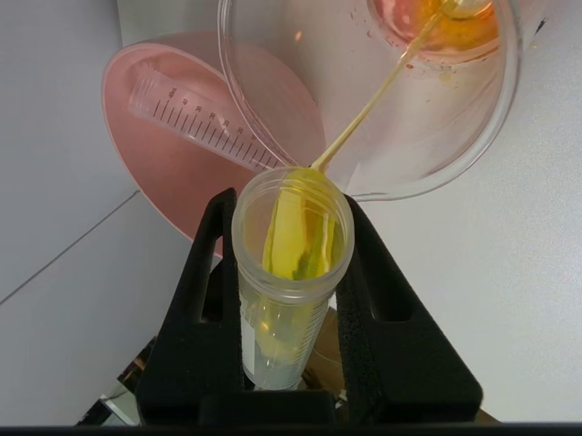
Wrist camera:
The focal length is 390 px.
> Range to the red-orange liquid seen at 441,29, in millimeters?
182
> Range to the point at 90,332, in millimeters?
506
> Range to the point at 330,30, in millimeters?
211
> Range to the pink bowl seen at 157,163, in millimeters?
280
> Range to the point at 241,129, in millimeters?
238
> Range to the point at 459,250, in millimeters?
266
